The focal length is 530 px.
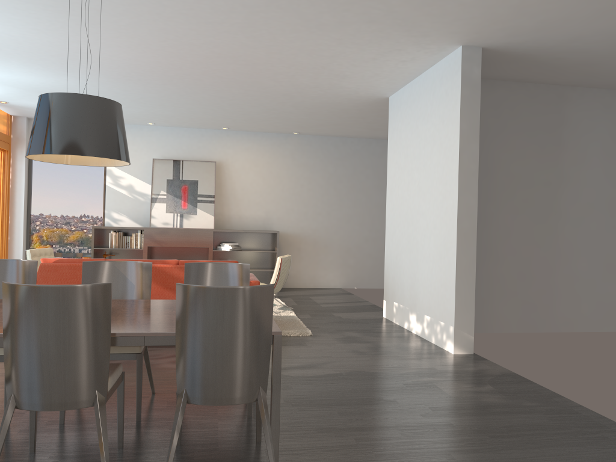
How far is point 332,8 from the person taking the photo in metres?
4.60

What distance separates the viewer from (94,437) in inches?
122

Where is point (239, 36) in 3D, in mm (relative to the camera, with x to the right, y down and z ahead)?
(-687, -1906, 5369)

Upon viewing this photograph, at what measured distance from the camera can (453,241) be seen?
549 centimetres

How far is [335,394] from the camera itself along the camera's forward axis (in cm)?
401

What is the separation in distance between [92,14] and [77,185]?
5993 millimetres

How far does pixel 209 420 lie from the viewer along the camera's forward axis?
11.2ft

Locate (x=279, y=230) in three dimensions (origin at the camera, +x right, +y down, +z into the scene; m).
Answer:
(-0.58, 0.08, 10.88)

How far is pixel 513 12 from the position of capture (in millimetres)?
4597

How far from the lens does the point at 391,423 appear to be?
345cm

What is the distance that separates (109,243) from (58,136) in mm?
7712

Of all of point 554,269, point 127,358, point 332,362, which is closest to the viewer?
point 127,358

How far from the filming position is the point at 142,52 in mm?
5929

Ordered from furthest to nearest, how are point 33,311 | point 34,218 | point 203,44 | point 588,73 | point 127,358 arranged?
point 34,218, point 588,73, point 203,44, point 127,358, point 33,311

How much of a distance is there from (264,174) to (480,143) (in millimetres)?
5183

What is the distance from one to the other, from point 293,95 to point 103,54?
106 inches

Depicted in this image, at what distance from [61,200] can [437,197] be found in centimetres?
750

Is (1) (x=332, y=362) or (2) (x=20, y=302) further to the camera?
(1) (x=332, y=362)

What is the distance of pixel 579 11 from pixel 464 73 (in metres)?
1.18

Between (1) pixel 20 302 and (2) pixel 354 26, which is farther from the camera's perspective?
(2) pixel 354 26

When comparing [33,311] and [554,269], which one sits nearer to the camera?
[33,311]

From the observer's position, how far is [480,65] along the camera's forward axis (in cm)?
547

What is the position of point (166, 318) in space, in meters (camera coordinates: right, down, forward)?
(-0.80, 0.52, 3.02)
